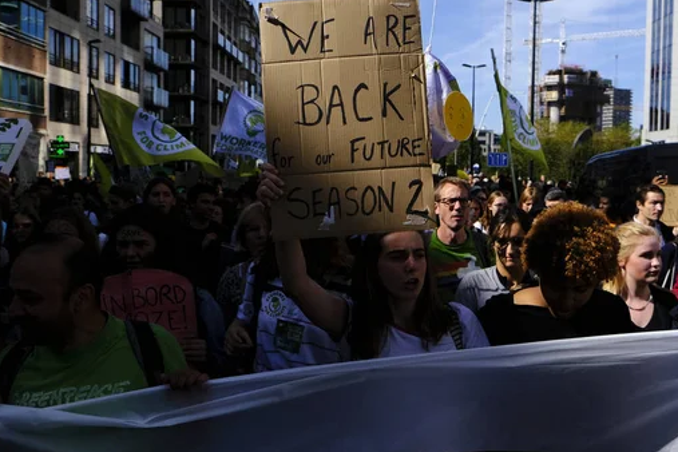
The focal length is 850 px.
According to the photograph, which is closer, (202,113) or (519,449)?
(519,449)

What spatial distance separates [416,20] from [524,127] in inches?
371

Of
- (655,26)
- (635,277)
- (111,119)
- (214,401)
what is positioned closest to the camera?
(214,401)

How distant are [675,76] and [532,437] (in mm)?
68028

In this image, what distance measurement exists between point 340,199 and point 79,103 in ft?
141

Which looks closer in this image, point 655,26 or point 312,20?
point 312,20

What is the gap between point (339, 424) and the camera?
260cm

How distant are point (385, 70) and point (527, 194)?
735cm

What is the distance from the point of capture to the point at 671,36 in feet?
215

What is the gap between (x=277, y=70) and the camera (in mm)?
2794

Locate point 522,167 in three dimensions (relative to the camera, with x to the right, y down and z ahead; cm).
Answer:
(1171, -372, 5412)

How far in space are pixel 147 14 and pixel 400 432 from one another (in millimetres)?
54847

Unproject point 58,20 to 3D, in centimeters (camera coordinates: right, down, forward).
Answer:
(-1317, -963, 3980)

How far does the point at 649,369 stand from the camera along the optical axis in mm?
2671

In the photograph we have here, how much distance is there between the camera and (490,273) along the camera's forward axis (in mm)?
4501

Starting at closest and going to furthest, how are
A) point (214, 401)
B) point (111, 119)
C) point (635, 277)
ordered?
point (214, 401) < point (635, 277) < point (111, 119)

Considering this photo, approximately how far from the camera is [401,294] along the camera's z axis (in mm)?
2928

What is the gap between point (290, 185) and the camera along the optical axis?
9.05 ft

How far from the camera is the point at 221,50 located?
7892 centimetres

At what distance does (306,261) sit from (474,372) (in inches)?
38.4

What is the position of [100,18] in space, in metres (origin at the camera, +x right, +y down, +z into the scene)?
(-12.81, -11.19, 45.68)

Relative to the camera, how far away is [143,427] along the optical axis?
99.1 inches

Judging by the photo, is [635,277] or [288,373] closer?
[288,373]
